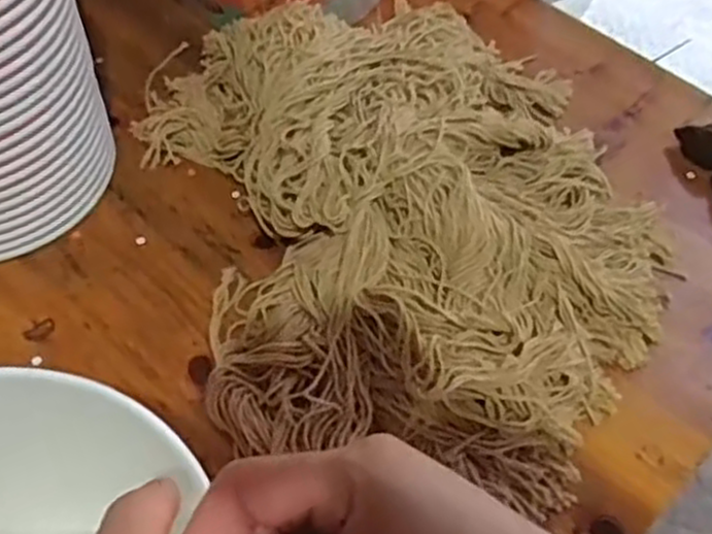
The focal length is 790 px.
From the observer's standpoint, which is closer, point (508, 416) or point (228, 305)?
point (508, 416)

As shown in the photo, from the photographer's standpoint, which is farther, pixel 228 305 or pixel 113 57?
pixel 113 57

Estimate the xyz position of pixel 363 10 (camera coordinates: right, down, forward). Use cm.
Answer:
(0.6, -20.3, 63.3)

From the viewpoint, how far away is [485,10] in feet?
2.096

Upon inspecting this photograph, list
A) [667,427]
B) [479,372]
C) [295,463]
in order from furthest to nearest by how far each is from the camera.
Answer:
[667,427], [479,372], [295,463]

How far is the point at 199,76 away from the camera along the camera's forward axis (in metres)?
0.566

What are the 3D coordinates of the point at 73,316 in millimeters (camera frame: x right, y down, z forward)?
(-160, 28, 449)

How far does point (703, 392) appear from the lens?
44.0 cm

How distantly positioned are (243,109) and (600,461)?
0.301 metres

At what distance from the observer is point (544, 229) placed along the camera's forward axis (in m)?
0.447

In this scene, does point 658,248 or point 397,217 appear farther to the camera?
point 658,248

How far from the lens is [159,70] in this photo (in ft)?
1.842

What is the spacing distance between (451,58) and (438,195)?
15.2 centimetres

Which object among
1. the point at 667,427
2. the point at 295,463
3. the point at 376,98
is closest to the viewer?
the point at 295,463

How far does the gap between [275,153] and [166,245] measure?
89mm

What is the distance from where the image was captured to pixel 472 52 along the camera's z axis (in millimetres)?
577

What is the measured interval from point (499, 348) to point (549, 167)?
5.88 inches

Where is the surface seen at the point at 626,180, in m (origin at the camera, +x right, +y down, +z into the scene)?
(0.190, -0.060, 0.554)

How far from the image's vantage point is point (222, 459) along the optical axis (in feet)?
1.352

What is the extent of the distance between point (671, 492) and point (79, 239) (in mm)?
364

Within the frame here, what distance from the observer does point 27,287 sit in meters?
0.460

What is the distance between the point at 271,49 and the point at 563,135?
20.6 centimetres

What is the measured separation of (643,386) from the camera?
1.448 feet
